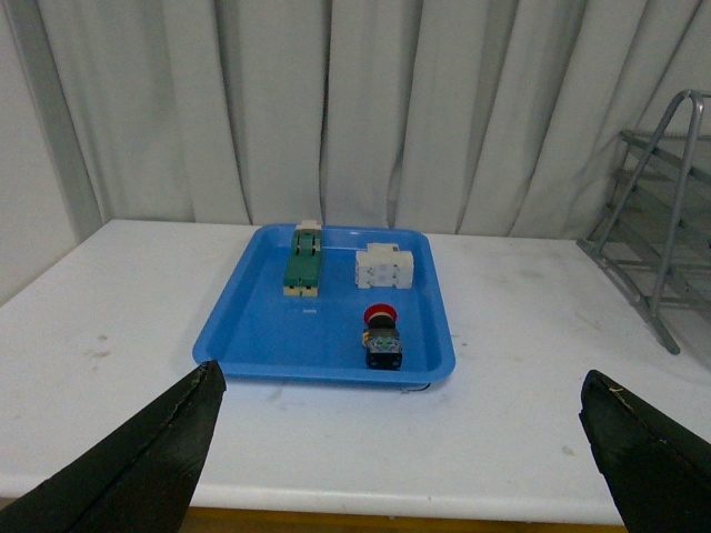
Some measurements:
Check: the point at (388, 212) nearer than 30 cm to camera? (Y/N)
N

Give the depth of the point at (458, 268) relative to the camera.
The depth is 65.7 cm.

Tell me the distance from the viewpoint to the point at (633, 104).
I'd say 61.0 cm.

